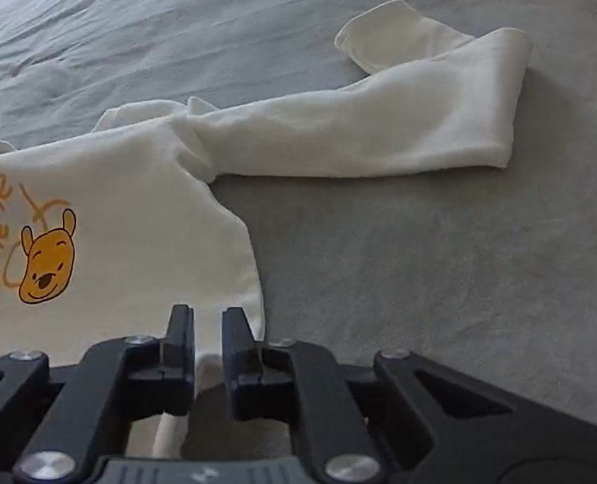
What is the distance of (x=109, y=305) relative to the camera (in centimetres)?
26.5

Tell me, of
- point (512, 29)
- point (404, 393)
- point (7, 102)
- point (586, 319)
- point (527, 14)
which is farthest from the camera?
point (7, 102)

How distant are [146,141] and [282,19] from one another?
0.761 ft

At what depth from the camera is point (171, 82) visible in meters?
0.424

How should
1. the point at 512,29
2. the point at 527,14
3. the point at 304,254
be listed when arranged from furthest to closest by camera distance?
1. the point at 527,14
2. the point at 512,29
3. the point at 304,254

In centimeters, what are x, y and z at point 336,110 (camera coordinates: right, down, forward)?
(2.2, -7.3, 28.7)

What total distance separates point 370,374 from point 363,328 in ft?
0.462

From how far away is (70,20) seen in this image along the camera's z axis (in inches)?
24.48

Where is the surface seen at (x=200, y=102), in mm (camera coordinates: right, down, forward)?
(-67, -97, 346)

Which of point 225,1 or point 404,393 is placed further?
point 225,1

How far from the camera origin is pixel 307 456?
6.3 centimetres

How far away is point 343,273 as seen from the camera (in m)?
0.251

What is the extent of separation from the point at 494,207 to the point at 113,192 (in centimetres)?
21.1

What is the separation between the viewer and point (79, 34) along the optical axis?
565 millimetres

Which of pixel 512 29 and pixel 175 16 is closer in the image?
pixel 512 29

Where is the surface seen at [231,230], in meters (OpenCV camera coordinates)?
(-0.035, -0.006, 0.269)

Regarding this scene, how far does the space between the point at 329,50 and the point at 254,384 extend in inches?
13.85

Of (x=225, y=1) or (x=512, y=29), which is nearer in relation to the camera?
(x=512, y=29)

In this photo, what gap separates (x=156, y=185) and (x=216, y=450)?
0.151m

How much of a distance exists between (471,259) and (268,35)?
29.5 centimetres

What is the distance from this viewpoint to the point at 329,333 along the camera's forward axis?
232mm

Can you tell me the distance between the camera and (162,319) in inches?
9.82

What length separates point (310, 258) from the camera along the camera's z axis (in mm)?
262
